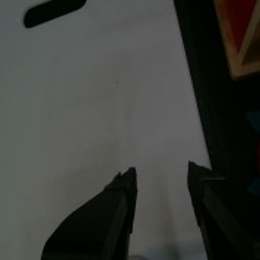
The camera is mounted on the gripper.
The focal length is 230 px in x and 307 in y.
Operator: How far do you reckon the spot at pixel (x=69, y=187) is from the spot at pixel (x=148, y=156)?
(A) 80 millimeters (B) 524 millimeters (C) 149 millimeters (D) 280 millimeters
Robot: (A)
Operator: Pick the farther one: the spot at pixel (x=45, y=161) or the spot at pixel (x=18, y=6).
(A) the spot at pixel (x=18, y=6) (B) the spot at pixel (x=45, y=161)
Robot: (A)
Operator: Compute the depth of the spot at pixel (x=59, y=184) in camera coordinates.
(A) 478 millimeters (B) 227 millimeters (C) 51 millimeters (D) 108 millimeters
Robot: (B)
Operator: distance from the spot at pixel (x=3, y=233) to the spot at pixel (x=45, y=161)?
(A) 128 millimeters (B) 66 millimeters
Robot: (B)
